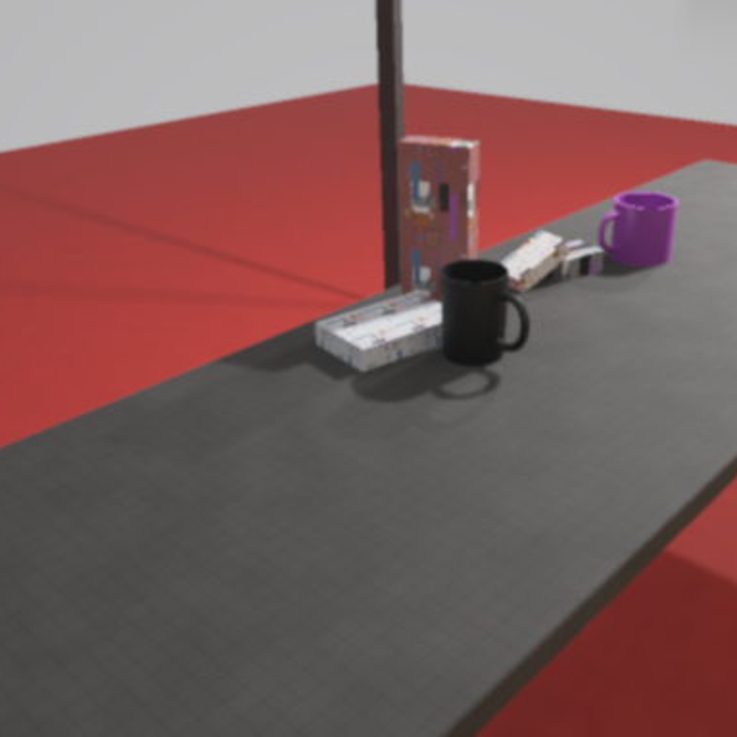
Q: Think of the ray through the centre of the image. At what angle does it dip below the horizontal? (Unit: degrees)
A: 27 deg
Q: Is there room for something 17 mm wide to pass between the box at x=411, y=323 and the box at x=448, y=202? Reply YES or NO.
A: NO
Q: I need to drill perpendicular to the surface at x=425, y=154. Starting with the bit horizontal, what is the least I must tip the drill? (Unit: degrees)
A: 1 deg
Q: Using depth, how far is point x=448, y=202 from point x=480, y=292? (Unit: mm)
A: 164 mm
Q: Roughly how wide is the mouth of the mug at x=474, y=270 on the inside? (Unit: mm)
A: 72 mm
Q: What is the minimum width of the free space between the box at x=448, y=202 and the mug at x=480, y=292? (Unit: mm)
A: 66 mm
